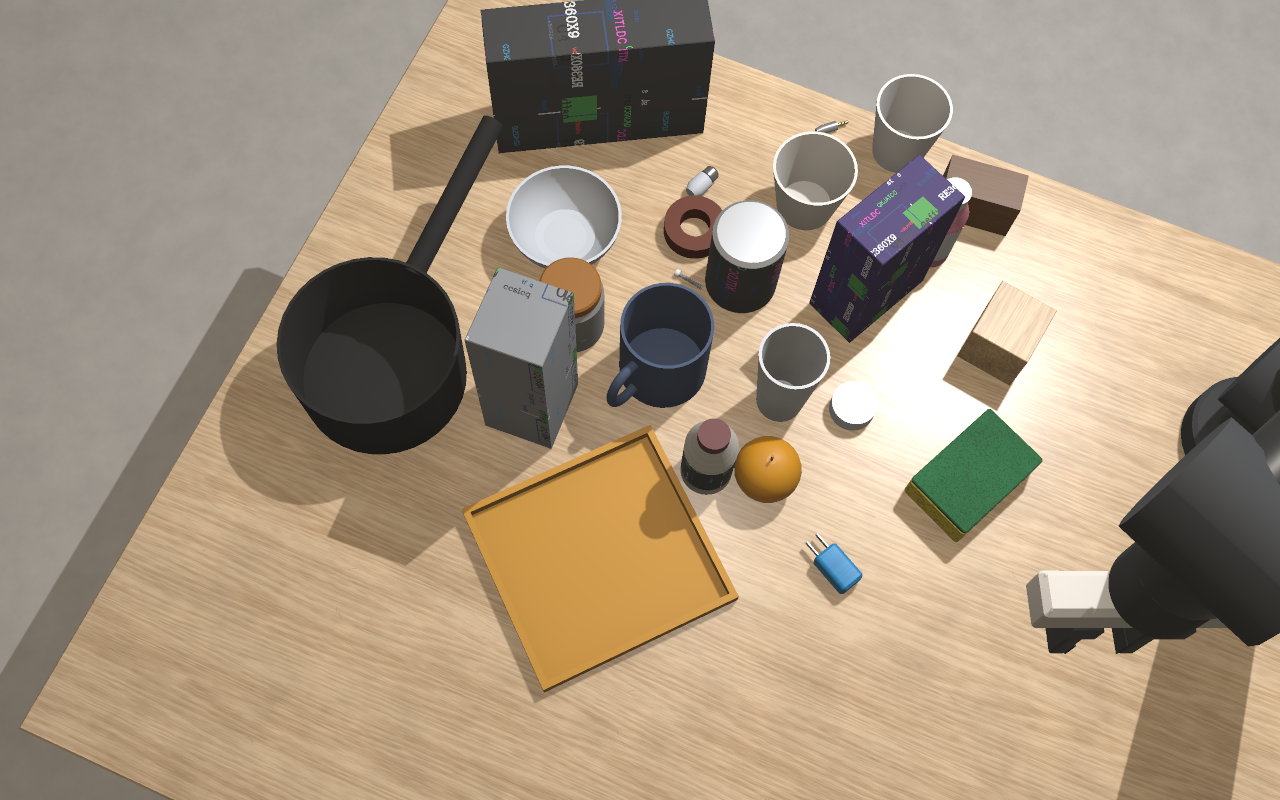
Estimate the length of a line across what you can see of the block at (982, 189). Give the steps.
Physical span ≈ 6.5 cm
Edge pixels: (972, 226), (989, 165)
Apparent span = √((989 − 972)² + (226 − 165)²) = 63 px
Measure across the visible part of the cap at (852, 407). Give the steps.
Physical span ≈ 5.0 cm
Edge pixels: (842, 427), (864, 384)
Apparent span = √((864 − 842)² + (427 − 384)²) = 48 px
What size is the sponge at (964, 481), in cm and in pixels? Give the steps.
Physical span ≈ 11.9 cm
Edge pixels: (928, 515), (1016, 433)
Apparent span = √((1016 − 928)² + (515 − 433)²) = 120 px
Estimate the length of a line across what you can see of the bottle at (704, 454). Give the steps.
Physical span ≈ 4.8 cm
Edge pixels: (683, 450), (734, 462)
Apparent span = √((734 − 683)² + (462 − 450)²) = 52 px
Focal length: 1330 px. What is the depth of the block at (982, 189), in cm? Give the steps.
Distance from the camera = focal length × physical span ÷ apparent span = 1330 × 6.5 ÷ 63 = 137.2 cm
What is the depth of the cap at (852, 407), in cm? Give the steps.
Distance from the camera = focal length × physical span ÷ apparent span = 1330 × 5.0 ÷ 48 = 138.5 cm
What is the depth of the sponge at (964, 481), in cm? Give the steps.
Distance from the camera = focal length × physical span ÷ apparent span = 1330 × 11.9 ÷ 120 = 131.9 cm
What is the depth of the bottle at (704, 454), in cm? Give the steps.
Distance from the camera = focal length × physical span ÷ apparent span = 1330 × 4.8 ÷ 52 = 122.8 cm
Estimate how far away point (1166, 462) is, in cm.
131.6
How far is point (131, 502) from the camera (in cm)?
197.0
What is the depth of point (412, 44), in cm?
227.3
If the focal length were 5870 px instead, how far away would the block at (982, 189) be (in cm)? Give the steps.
Distance from the camera = focal length × physical span ÷ apparent span = 5870 × 6.5 ÷ 63 = 605.6 cm
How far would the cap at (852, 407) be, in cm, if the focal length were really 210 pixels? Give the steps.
Distance from the camera = focal length × physical span ÷ apparent span = 210 × 5.0 ÷ 48 = 21.9 cm
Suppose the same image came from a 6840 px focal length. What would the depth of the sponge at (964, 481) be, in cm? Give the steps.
Distance from the camera = focal length × physical span ÷ apparent span = 6840 × 11.9 ÷ 120 = 678.3 cm
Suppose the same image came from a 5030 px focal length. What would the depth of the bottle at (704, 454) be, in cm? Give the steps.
Distance from the camera = focal length × physical span ÷ apparent span = 5030 × 4.8 ÷ 52 = 464.3 cm
